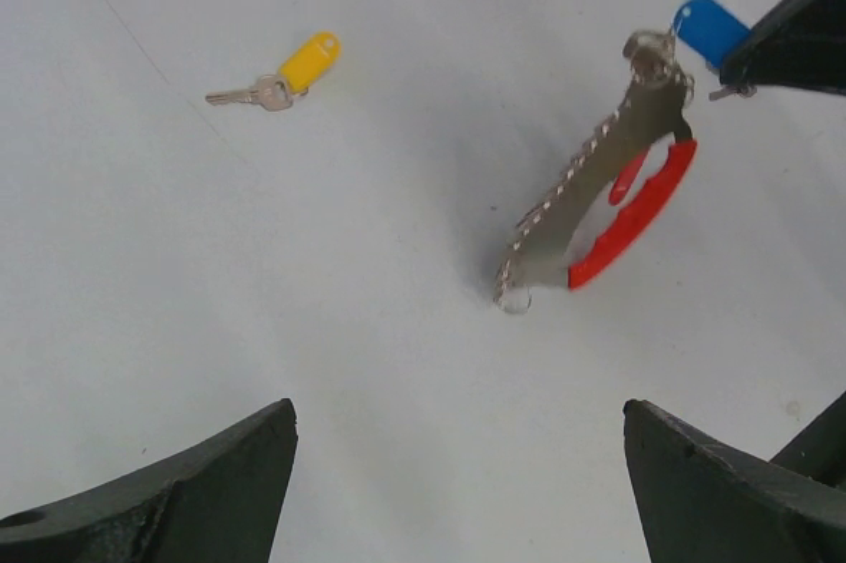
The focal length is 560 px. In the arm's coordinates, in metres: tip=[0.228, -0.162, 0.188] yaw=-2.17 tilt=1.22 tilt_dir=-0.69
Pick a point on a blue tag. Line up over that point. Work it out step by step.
Blue tag: at (706, 27)
Going straight down, the gripper lands at: (386, 479)
Offset right in the picture ≈ 0.129 m
Offset up in the picture ≈ 0.198 m
Picture right, in the arm's axes = (cos(yaw), sin(yaw)) = (cos(-2.17), sin(-2.17)) = (-0.564, -0.826)
Picture up, in the arm's axes = (-sin(yaw), cos(yaw)) = (0.826, -0.564)
Move = offset right * picture right + offset up * picture up = 0.129 * (-0.564, -0.826) + 0.198 * (0.826, -0.564) = (0.091, -0.218) m
Goal = tip + move = (0.228, -0.162) + (0.091, -0.218) = (0.319, -0.380) m
Length of the move = sqrt(0.091^2 + (-0.218)^2) = 0.236 m
Lined up to begin with (within 0.02 m)? 0.236 >= 0.02, so no
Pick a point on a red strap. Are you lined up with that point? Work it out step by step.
Red strap: at (641, 211)
Going straight down, the gripper lands at: (386, 479)
Offset right in the picture ≈ 0.149 m
Offset up in the picture ≈ 0.162 m
Picture right, in the arm's axes = (cos(yaw), sin(yaw)) = (cos(-2.17), sin(-2.17)) = (-0.564, -0.826)
Picture up, in the arm's axes = (-sin(yaw), cos(yaw)) = (0.826, -0.564)
Move = offset right * picture right + offset up * picture up = 0.149 * (-0.564, -0.826) + 0.162 * (0.826, -0.564) = (0.050, -0.214) m
Goal = tip + move = (0.228, -0.162) + (0.050, -0.214) = (0.278, -0.376) m
Length of the move = sqrt(0.050^2 + (-0.214)^2) = 0.220 m
Lined up (within 0.02 m)? 0.220 >= 0.02, so no
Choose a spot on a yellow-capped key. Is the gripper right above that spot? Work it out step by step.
Yellow-capped key: at (317, 56)
Going straight down, the gripper lands at: (386, 479)
Offset right in the picture ≈ -0.058 m
Offset up in the picture ≈ 0.269 m
Picture right, in the arm's axes = (cos(yaw), sin(yaw)) = (cos(-2.17), sin(-2.17)) = (-0.564, -0.826)
Picture up, in the arm's axes = (-sin(yaw), cos(yaw)) = (0.826, -0.564)
Move = offset right * picture right + offset up * picture up = -0.058 * (-0.564, -0.826) + 0.269 * (0.826, -0.564) = (0.255, -0.104) m
Goal = tip + move = (0.228, -0.162) + (0.255, -0.104) = (0.483, -0.266) m
Length of the move = sqrt(0.255^2 + (-0.104)^2) = 0.275 m
Lined up (within 0.02 m)? 0.275 >= 0.02, so no
